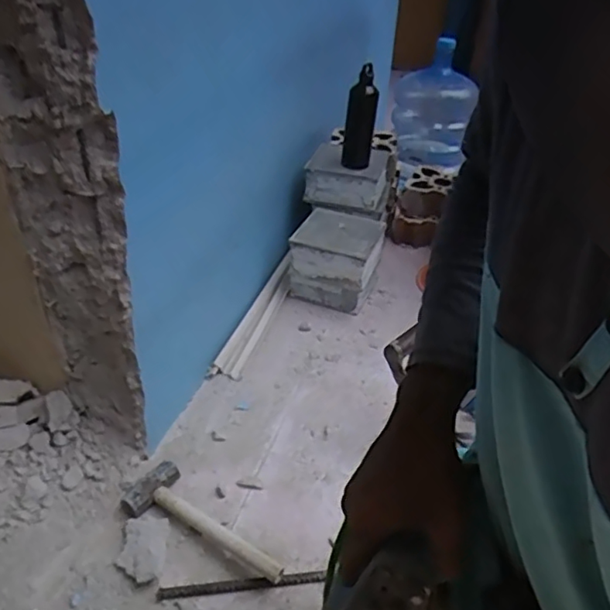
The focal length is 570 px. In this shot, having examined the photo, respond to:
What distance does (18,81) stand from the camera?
0.740 meters

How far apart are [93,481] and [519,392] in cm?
90.9

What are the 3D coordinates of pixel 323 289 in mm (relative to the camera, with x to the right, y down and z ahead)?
(46, -40, 1459)

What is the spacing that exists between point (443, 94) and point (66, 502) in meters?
1.599

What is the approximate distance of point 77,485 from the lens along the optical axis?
1.003 metres

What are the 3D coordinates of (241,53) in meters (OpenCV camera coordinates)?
(-0.152, -0.603, 1.373)

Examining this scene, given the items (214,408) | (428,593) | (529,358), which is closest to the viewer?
(529,358)

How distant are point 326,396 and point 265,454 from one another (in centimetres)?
20.0

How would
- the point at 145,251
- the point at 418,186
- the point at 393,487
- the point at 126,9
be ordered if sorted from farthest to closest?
the point at 418,186 > the point at 145,251 > the point at 126,9 > the point at 393,487

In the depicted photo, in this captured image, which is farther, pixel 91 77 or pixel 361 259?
pixel 361 259

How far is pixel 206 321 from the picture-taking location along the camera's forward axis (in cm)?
122.0

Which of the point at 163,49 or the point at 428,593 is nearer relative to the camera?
the point at 428,593

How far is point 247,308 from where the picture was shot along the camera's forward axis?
141.1cm

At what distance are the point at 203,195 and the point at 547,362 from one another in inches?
39.93

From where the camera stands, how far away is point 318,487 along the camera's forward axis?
1.014 meters

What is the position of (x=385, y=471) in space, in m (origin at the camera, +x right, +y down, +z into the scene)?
(0.060, 0.123, 0.423)

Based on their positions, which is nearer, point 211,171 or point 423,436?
point 423,436

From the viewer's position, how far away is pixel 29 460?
1.007 m

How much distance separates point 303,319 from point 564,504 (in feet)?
3.800

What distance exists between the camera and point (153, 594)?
85.4 cm

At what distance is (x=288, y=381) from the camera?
1.243 meters

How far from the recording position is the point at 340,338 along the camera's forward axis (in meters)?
1.383

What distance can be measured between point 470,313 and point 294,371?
84.3cm
